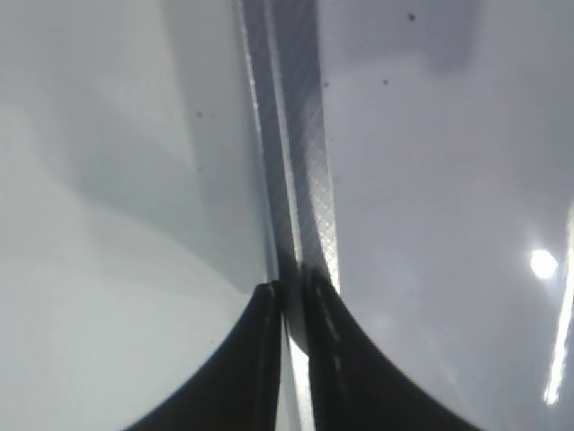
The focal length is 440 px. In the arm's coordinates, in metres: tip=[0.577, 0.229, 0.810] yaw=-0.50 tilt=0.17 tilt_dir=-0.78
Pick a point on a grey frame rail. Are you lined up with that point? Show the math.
Grey frame rail: at (296, 135)
Where the gripper would land: (289, 296)
Offset right in the picture ≈ 0.001 m
Offset up in the picture ≈ 0.047 m
Picture right, in the arm's axes = (cos(yaw), sin(yaw)) = (cos(-0.50), sin(-0.50)) = (0.878, -0.479)
Picture up, in the arm's axes = (-sin(yaw), cos(yaw)) = (0.479, 0.878)
Move = offset right × picture right + offset up × picture up = 0.001 × (0.878, -0.479) + 0.047 × (0.479, 0.878) = (0.023, 0.041) m
Goal = tip + move = (0.577, 0.229) + (0.023, 0.041) = (0.600, 0.270) m
Length of the move = √(0.023² + 0.041²) = 0.047 m
Lined up (within 0.02 m)? 0.047 ≥ 0.02, so no
